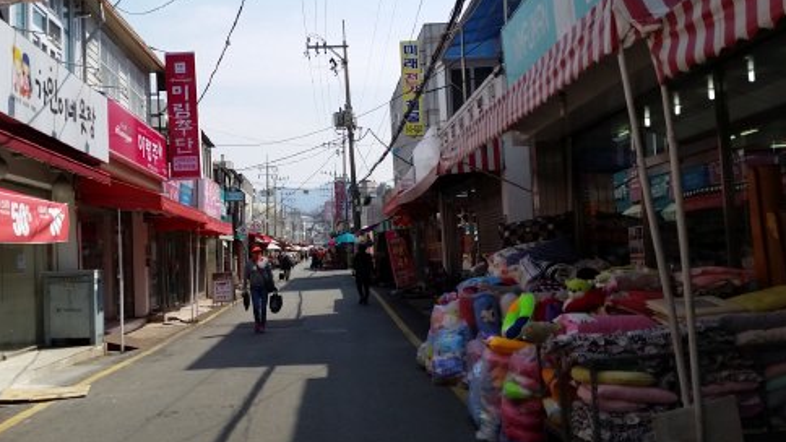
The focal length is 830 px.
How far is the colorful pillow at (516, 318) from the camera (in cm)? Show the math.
Endpoints: (531, 292), (506, 337)
Actual size: about 44.0 cm
Size in the image = sqrt((531 - 506)^2 + (337 - 292)^2) = 51 px
Distance from the camera = focal length * actual size / size in the image = 830 * 44.0 / 51 = 716.1 cm
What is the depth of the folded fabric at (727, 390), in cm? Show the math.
Endpoints: (702, 391), (759, 385)
Actual size: about 33.8 cm
Size in the image = sqrt((759 - 702)^2 + (391 - 385)^2) = 57 px
Distance from the camera = focal length * actual size / size in the image = 830 * 33.8 / 57 = 492.2 cm
